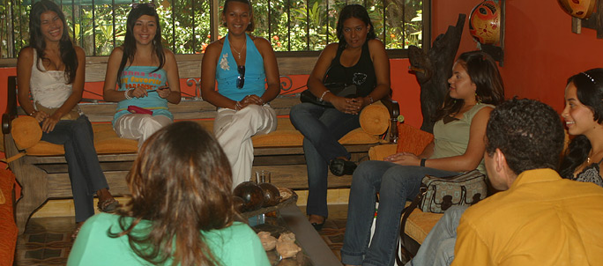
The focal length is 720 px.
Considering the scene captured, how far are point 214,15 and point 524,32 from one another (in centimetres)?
222

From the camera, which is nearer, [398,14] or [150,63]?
[150,63]

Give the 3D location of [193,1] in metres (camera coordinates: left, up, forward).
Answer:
(0.79, 0.97, 5.30)

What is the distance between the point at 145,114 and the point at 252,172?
81cm

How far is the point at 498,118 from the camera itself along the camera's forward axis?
1.91 m

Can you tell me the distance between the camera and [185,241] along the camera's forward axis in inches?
57.6

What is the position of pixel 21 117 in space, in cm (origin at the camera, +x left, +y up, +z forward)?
(165, 9, 426)

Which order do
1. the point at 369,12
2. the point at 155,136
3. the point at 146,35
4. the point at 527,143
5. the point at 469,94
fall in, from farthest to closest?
1. the point at 369,12
2. the point at 146,35
3. the point at 469,94
4. the point at 527,143
5. the point at 155,136

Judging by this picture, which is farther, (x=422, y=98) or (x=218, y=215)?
(x=422, y=98)

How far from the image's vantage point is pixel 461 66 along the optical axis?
11.0ft

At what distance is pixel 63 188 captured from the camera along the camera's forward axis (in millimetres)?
4520

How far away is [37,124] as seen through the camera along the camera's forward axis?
4.25 m

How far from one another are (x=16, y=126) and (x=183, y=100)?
1208mm

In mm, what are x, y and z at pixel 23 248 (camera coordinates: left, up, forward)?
(1572, -655, 4091)

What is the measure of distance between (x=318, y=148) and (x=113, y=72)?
1.41 meters

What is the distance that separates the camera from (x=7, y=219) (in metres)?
3.19

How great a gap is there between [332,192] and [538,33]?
6.00 ft

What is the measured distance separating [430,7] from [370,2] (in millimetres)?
461

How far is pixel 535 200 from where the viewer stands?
1.68m

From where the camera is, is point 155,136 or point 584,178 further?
point 584,178

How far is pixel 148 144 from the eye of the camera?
1.46 meters

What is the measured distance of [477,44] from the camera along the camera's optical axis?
4.88 meters

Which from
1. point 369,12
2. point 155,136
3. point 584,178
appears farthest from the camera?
point 369,12
